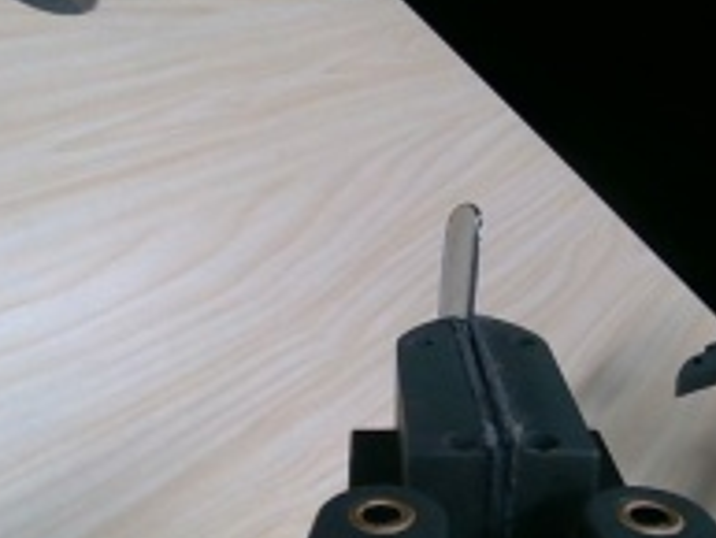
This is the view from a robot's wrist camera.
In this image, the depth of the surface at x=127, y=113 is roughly 35.4 cm.
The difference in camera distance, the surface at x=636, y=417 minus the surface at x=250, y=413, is 10.8 cm.
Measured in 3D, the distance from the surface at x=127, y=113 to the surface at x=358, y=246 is 11.4 cm.
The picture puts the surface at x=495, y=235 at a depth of 43.3 cm.
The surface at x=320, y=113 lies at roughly 42.7 cm from the camera.
